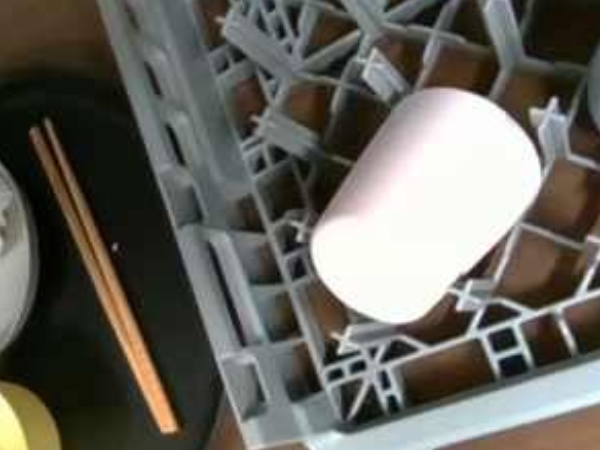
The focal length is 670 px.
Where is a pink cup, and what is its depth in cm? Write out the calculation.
Pixel: (422, 202)
Edges: (329, 290), (507, 113)
Size in pixels = sqrt((507 - 329)**2 + (290 - 113)**2) = 251 px
Actual size ~ 10.4 cm
Depth = focal length * actual size / size in pixels = 670 * 10.4 / 251 = 27.8 cm
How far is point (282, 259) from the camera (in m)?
0.382
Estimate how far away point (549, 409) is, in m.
0.307
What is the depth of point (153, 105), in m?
0.331
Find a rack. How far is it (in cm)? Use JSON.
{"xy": [247, 305], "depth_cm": 33.7}
